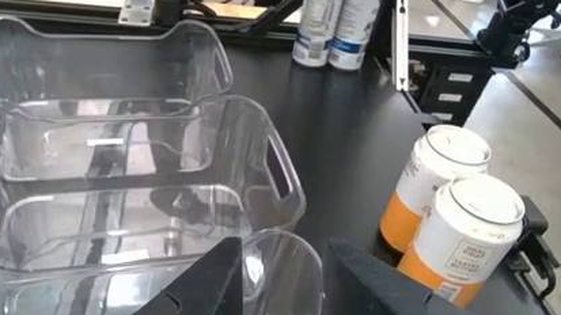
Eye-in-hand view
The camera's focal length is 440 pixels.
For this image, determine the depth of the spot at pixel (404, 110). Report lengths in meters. 0.662 meters
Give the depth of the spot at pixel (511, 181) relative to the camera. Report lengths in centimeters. 204.7 centimeters
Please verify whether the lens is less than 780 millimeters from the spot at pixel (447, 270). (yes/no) yes
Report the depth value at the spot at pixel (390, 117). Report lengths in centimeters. 64.2 centimeters
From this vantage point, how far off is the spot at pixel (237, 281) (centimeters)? 8.4 centimeters
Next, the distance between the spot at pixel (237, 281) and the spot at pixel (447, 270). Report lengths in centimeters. 29.9 centimeters
